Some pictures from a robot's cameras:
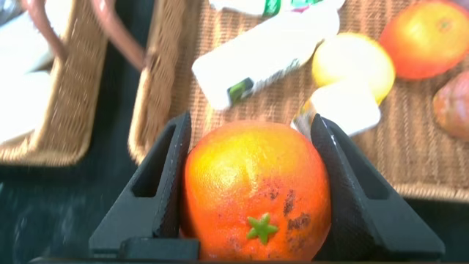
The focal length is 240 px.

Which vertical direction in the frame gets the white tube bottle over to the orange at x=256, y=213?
Down.
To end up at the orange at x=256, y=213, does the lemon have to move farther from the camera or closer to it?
Closer.
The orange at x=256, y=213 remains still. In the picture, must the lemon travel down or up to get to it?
Down.
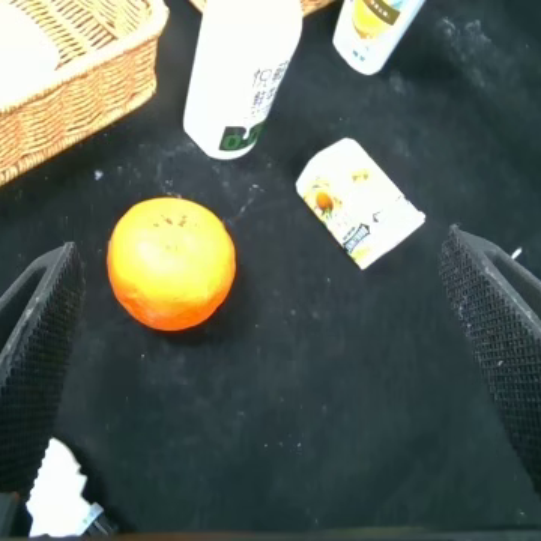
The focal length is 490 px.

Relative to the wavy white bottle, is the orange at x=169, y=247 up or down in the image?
Down.
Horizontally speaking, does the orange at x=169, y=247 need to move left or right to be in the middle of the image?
Right.
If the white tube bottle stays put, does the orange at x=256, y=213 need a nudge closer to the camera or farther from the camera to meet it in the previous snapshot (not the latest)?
Farther.
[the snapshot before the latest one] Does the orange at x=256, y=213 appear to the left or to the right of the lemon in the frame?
Left.
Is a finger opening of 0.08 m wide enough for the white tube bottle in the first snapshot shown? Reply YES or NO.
YES.
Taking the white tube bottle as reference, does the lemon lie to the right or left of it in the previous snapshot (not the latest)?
Right.
